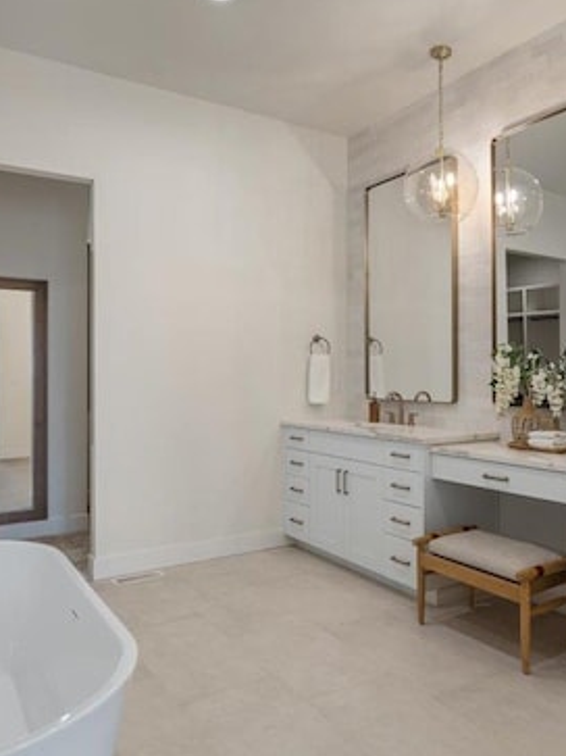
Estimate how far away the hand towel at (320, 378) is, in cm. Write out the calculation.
Edges: (320, 352), (318, 405)
Actual size ≈ 39.6 cm
Apparent size = √((320 - 318)² + (405 - 352)²) = 53 px
Focal length ≈ 640 px
Depth = focal length × actual size / apparent size = 640 × 39.6 / 53 = 478.2 cm
